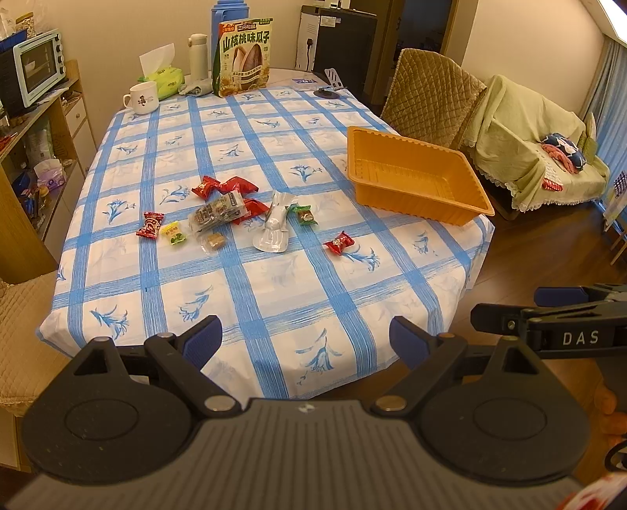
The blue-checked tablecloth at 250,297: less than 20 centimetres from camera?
Nope
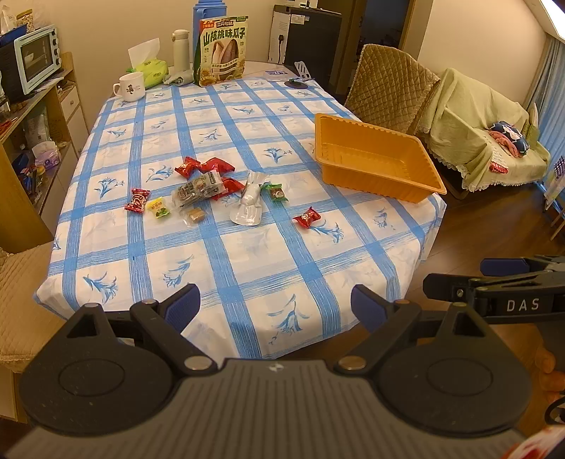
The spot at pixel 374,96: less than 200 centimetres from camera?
Yep
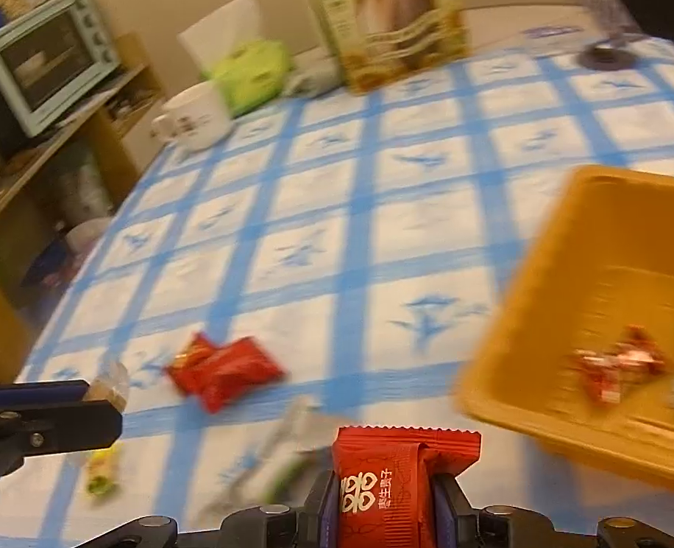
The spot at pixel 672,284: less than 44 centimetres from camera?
Yep
